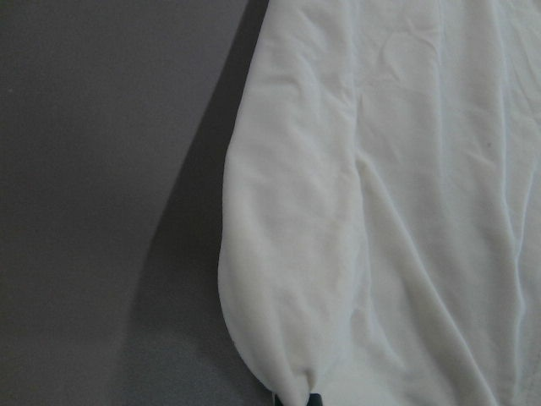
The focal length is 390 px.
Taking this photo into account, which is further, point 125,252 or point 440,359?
point 440,359

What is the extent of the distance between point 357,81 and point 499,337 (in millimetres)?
183

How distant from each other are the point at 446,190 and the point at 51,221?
0.21 meters

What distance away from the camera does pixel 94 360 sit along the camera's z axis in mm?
165

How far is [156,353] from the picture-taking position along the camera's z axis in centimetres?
17.5

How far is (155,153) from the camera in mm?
175

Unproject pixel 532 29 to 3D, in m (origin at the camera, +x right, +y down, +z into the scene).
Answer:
(0.185, -0.124, 0.275)

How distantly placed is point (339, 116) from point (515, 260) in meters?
0.16

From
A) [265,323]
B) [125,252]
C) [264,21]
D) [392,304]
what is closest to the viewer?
[265,323]

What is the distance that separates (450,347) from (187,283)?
0.525ft

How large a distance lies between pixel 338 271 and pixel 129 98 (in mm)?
119

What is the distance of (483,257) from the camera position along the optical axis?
24.7 centimetres

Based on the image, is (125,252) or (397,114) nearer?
(125,252)

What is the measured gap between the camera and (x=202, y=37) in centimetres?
18.4

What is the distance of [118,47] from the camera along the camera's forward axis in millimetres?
170

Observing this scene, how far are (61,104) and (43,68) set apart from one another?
1.5 cm

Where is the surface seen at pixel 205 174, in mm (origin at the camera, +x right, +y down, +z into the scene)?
(-30, -14, 184)

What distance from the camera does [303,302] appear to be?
160mm

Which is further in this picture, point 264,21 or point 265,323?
point 264,21

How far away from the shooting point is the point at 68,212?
16.2cm

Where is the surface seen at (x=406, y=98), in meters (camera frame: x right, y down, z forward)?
(0.078, -0.062, 0.228)

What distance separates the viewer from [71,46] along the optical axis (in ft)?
0.53

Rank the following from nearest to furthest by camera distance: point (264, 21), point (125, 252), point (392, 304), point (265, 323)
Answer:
point (265, 323) < point (125, 252) < point (264, 21) < point (392, 304)
